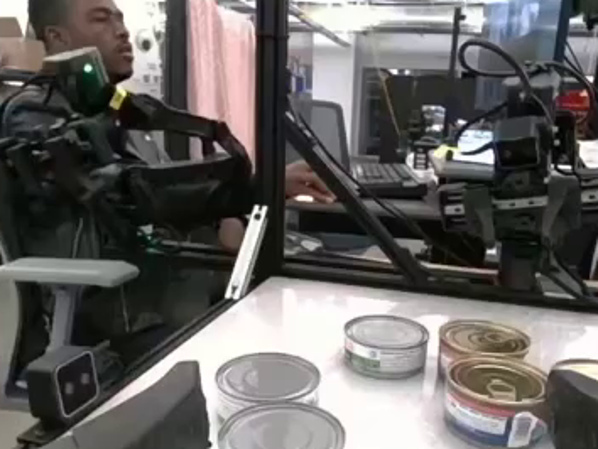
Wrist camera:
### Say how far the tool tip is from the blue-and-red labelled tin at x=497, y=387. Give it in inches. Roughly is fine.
About 13 inches.

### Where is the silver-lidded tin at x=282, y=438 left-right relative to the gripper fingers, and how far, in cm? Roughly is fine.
Approximately 4 centimetres left.

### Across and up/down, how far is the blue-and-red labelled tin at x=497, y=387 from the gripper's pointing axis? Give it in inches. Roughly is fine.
The gripper should go 5 inches right and 6 inches down.

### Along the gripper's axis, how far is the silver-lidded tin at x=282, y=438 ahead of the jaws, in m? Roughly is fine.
0.21 metres ahead.

